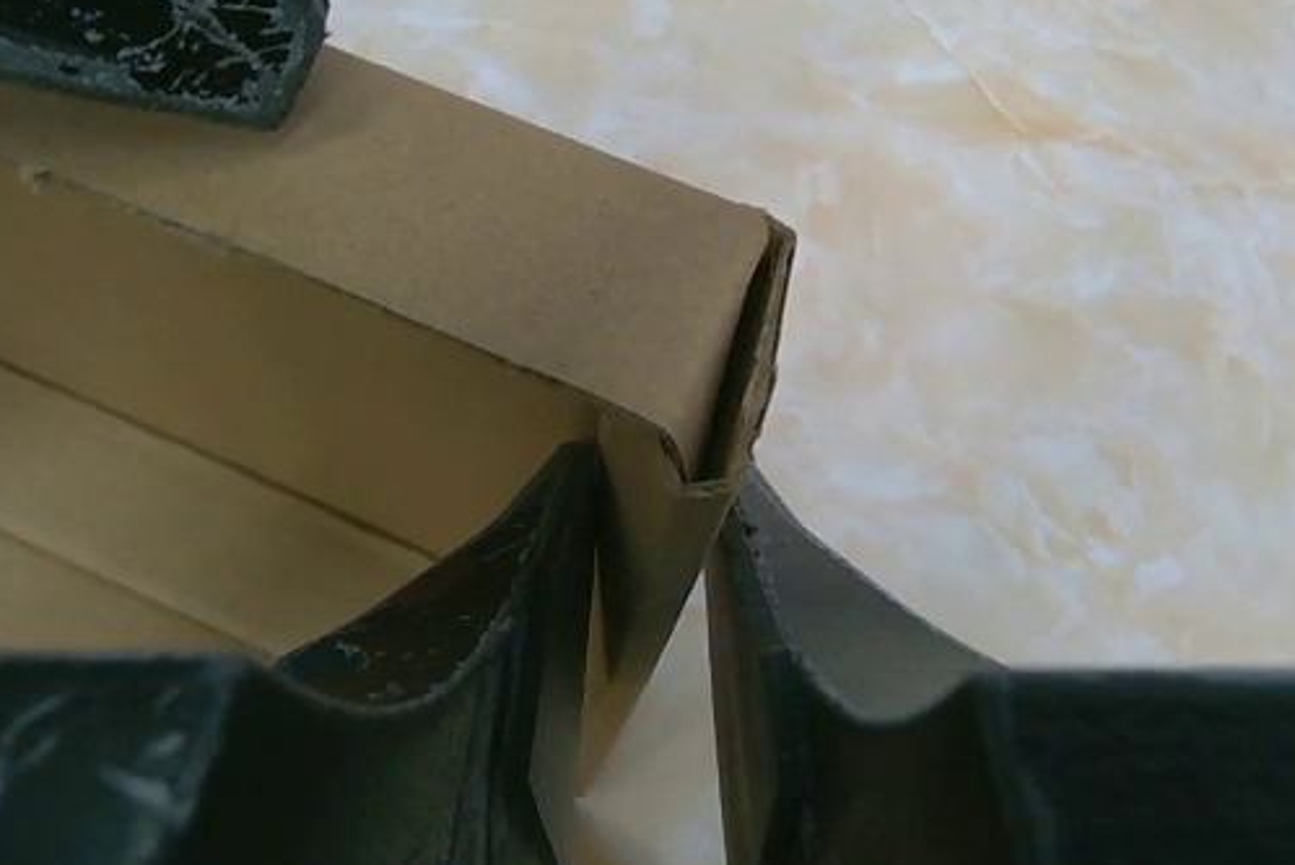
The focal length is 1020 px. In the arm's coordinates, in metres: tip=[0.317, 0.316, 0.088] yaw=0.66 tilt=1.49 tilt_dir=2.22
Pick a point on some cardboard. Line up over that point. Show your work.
Cardboard: pixel (133, 487)
Going straight down, the gripper lands at: (651, 466)
Error right in the image ≈ -0.086 m
Error up in the image ≈ 0.010 m, ignoring height (the point only appears below the landing spot because of the viewpoint)
Image right, in the arm's axes = (cos(yaw), sin(yaw)) = (cos(0.66), sin(0.66)) = (0.790, 0.613)
Image up, in the arm's axes = (-sin(yaw), cos(yaw)) = (-0.613, 0.790)
Move = error right · image right + error up · image up = -0.086 · (0.790, 0.613) + 0.010 · (-0.613, 0.790) = (-0.074, -0.045) m
Target = tip + move = (0.317, 0.316) + (-0.074, -0.045) = (0.243, 0.271) m
Distance to move = √((-0.074)² + (-0.045)²) = 0.087 m
Lined up already (within 0.02 m)? 0.087 ≥ 0.02, so no
